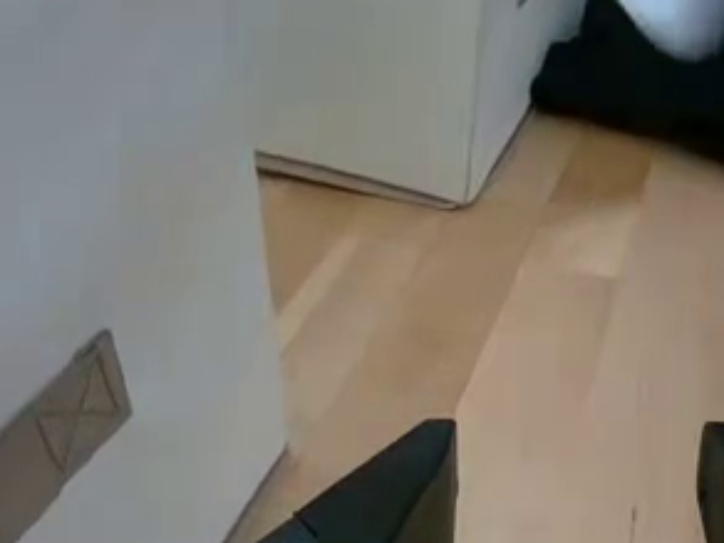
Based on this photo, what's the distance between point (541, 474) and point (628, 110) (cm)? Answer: 27.5cm
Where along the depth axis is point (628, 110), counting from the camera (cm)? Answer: 47.5cm
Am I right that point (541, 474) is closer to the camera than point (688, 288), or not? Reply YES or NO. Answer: YES
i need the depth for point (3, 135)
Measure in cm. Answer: 14.6cm
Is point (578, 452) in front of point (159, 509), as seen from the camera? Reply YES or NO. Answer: NO
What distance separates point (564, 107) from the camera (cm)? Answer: 50.5cm
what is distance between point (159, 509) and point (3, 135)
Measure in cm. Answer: 11.9cm
